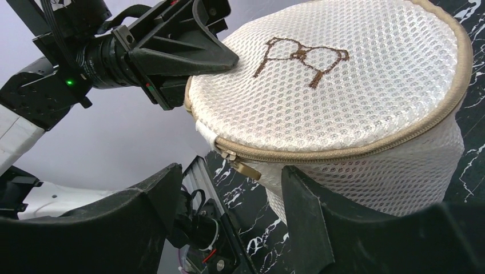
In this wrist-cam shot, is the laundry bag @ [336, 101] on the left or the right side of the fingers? Should be right.
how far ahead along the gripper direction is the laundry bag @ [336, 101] 8 mm in the pointing direction.
